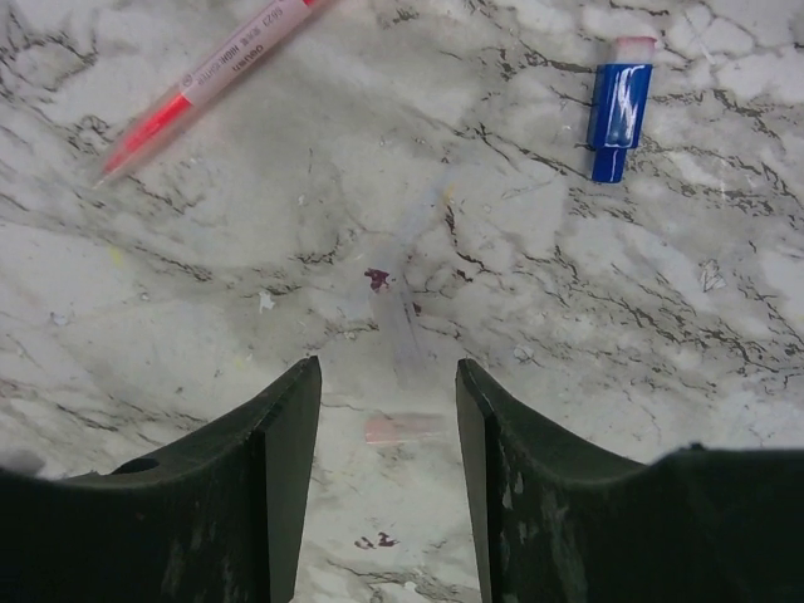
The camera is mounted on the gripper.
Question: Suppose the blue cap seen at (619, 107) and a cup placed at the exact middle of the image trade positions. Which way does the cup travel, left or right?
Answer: right

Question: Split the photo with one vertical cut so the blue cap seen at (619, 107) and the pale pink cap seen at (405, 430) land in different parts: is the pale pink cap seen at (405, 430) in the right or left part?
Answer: left

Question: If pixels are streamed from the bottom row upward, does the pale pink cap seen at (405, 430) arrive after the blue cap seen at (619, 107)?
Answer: no

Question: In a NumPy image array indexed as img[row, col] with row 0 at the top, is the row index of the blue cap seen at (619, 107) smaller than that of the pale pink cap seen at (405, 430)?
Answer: yes

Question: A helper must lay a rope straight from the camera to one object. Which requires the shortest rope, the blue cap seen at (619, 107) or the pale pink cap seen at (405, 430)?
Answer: the blue cap

